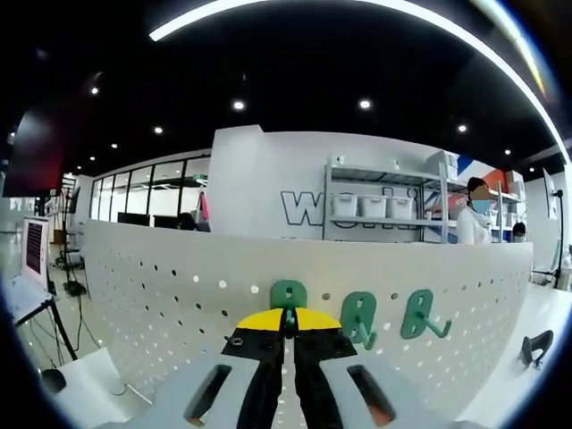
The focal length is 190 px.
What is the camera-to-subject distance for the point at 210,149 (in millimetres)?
3295

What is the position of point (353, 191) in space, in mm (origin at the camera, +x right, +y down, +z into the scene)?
(889, -407, 2485)

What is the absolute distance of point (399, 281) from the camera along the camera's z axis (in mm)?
115

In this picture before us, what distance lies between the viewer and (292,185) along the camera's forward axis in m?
2.55

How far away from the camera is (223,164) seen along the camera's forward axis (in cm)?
252.1

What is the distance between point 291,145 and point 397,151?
161.7 cm

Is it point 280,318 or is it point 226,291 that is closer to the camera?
point 280,318

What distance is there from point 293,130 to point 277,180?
81.1cm

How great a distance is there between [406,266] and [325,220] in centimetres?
184.1

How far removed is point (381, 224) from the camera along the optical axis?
2361mm

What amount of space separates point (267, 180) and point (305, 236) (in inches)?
36.66

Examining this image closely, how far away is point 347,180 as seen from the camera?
2438 mm

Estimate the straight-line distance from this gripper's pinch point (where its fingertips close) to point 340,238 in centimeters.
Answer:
239.2

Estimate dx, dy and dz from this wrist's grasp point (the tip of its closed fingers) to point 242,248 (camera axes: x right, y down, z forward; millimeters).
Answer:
(-44, -36, 4)

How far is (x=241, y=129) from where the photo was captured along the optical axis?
99.98 inches

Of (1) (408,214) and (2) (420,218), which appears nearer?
(1) (408,214)

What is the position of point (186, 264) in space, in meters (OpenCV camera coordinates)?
(-0.086, 0.036, 0.139)

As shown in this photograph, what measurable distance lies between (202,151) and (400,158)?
143.17 inches

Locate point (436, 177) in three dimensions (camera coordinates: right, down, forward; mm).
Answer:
(1840, -547, 1784)

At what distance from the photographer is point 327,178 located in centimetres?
190.6

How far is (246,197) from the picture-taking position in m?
2.48

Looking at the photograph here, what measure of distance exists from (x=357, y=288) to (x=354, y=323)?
0.093 feet

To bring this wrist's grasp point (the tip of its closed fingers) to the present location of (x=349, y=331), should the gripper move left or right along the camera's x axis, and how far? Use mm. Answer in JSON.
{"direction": "right", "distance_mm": 33}

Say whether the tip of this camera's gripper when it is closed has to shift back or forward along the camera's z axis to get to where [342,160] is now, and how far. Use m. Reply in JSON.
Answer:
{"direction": "forward", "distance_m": 1.827}

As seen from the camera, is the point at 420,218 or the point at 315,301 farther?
the point at 420,218

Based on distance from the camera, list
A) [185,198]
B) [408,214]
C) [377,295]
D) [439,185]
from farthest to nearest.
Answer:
[185,198]
[439,185]
[408,214]
[377,295]

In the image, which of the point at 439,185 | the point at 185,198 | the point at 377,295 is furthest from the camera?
the point at 185,198
